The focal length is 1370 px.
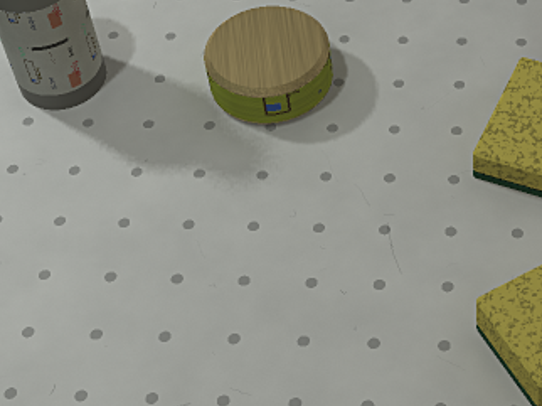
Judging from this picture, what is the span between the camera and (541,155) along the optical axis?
853 millimetres

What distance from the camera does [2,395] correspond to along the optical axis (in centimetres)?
82.6

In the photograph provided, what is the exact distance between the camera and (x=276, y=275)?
0.85m

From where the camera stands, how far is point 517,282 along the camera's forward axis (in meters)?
0.79

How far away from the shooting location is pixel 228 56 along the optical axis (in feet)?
3.04

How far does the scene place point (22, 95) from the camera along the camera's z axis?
0.97m

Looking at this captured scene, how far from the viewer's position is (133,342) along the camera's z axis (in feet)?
2.74
